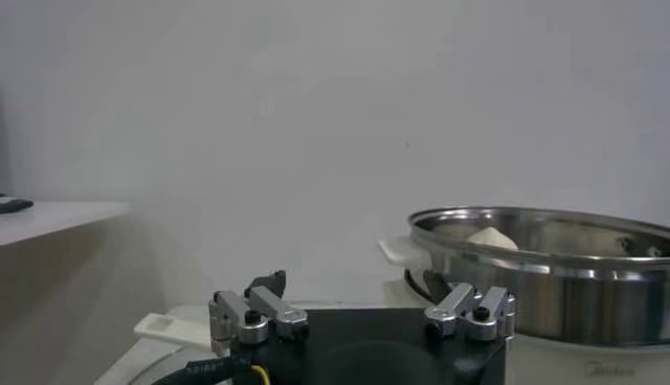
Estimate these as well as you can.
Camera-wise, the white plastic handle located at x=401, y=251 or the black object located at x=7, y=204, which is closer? The white plastic handle.
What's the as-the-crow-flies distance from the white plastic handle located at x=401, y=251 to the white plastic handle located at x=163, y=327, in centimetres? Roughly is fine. Approximately 31 centimeters.
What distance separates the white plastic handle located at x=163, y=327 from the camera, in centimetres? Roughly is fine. Approximately 42 centimeters.
